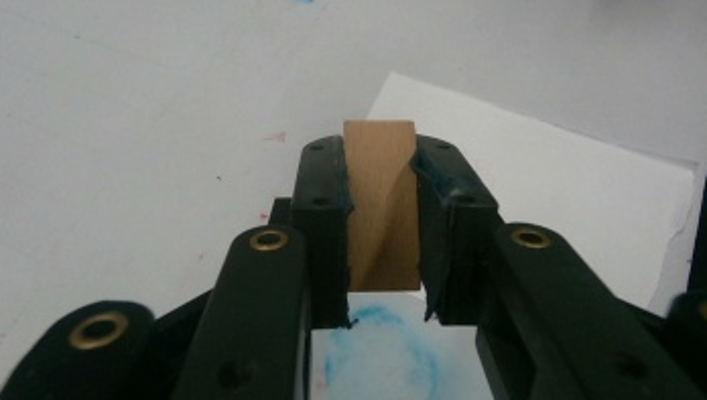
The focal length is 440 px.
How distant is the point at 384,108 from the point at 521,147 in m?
0.07

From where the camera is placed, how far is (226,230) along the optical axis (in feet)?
0.68

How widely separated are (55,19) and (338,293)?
0.29 meters

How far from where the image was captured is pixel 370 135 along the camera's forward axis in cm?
10.4

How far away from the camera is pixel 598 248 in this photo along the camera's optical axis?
0.633ft

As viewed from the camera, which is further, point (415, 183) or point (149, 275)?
point (149, 275)

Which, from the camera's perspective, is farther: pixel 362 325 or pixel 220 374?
pixel 362 325

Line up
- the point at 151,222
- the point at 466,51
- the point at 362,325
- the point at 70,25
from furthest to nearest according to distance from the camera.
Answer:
the point at 70,25 > the point at 466,51 > the point at 151,222 > the point at 362,325

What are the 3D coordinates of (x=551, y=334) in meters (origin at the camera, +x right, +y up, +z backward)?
(0.026, -0.018, -0.058)

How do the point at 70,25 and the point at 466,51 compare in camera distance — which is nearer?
the point at 466,51

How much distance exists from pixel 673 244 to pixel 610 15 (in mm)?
132

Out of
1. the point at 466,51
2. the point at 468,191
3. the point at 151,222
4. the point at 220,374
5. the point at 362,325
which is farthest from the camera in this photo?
the point at 466,51

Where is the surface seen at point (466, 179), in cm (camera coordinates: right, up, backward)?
(2.3, 0.4, -8.9)

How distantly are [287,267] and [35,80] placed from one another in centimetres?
26.3

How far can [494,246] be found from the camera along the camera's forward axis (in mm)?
77

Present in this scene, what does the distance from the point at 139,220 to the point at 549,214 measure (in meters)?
0.19

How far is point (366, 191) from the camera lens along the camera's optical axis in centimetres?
10.2

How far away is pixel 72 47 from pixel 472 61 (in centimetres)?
23.2

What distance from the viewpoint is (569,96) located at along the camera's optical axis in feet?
0.73

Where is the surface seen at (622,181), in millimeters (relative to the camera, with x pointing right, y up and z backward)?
(125, 9, -204)

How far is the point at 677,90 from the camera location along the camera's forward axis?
8.69 inches

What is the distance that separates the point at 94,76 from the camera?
0.25m

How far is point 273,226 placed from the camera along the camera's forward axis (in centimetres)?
8.2
